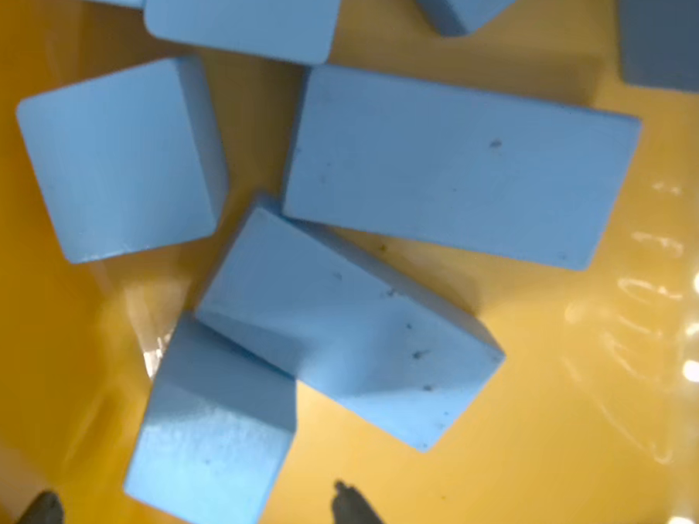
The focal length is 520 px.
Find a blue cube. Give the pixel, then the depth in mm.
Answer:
(212,430), 104 mm

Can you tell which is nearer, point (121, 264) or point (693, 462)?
point (121, 264)

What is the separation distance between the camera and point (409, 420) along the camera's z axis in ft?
0.409

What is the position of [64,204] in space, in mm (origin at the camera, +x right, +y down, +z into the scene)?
(-50, -9, 83)

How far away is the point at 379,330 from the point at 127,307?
6.0 cm

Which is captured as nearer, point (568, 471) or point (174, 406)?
point (174, 406)

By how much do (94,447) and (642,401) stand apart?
13.0 centimetres

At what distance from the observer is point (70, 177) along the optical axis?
3.20 inches

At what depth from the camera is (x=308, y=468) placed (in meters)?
0.147

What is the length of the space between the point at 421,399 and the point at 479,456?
0.125 ft

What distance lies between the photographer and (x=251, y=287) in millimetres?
109

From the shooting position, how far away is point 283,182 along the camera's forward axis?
0.107m

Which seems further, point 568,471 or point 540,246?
point 568,471

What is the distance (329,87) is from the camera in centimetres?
9.7

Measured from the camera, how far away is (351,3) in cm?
10.8

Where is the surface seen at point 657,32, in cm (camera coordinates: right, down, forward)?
(5.2, -3.8, 10.9)

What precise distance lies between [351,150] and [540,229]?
3.9 cm

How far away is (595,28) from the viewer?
11.8 centimetres
